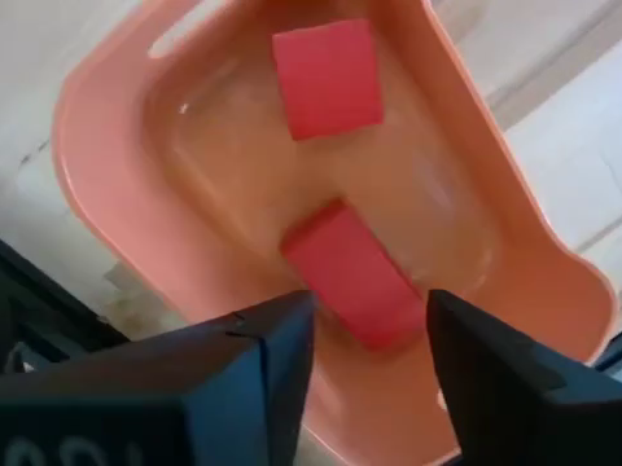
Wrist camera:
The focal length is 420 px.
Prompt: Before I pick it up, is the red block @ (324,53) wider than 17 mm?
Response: Yes.

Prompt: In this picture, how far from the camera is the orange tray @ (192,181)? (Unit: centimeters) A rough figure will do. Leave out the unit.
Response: 16

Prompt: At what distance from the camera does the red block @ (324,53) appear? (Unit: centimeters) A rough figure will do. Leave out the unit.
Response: 12

